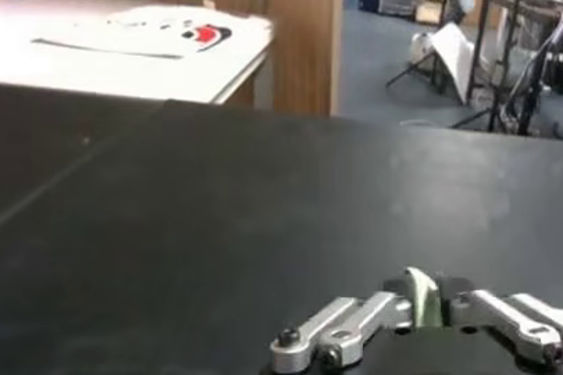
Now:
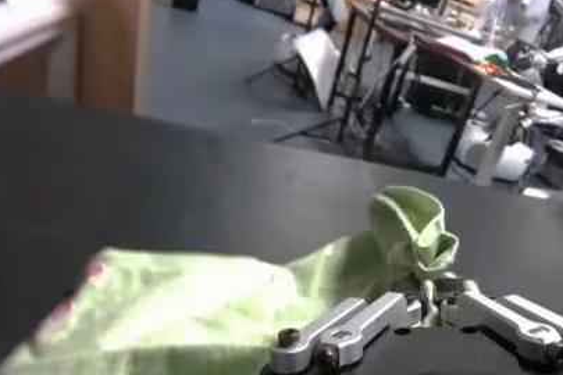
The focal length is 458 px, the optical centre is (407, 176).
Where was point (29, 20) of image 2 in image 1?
[253, 47]
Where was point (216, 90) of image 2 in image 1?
[362, 98]
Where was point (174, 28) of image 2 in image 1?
hidden
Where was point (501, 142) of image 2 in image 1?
out of view
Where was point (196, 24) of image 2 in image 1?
hidden
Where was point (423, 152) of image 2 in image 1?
out of view
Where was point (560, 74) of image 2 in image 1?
out of view
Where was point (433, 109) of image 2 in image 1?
out of view
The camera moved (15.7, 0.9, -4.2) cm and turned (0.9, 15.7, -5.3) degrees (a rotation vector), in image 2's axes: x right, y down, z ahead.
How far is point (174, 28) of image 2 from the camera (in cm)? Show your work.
Match in image 1: hidden, so can't triangulate
Depth by eye ≈ 377.4 cm
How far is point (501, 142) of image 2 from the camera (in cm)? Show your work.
Match in image 1: out of view, so can't triangulate
Depth by eye ≈ 186.3 cm
